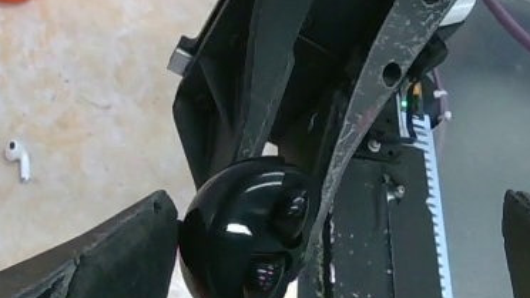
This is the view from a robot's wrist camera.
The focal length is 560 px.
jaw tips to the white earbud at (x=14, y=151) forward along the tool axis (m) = 0.176
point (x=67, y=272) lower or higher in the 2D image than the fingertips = lower
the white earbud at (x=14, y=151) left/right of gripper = left
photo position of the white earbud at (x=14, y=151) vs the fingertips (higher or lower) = higher
